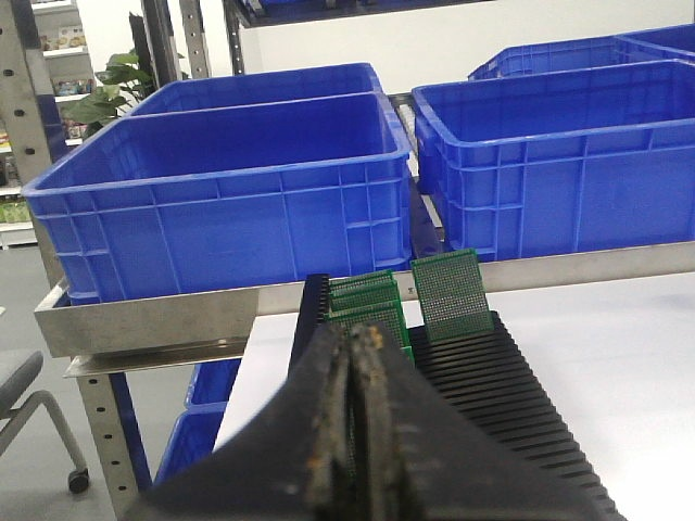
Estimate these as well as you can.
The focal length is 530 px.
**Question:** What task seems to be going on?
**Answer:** Green mesh-like boards seem to be getting placed into or taken out of a black slotted holder.

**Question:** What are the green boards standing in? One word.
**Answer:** Rack

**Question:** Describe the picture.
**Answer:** A blurry dark gripper reaches toward green boards in a black slotted rack on a white surface, with big blue plastic bins on a metal shelf behind.

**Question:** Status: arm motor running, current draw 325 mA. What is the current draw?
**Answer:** The current draw is 325 mA.

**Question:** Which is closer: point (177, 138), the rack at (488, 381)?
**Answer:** The rack at (488, 381), by the look of it.

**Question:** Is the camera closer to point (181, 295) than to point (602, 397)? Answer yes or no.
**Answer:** no

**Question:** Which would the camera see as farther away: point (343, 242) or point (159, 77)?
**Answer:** Point (159, 77).

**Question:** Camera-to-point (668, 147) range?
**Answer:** Estimated at 57.4 centimeters.

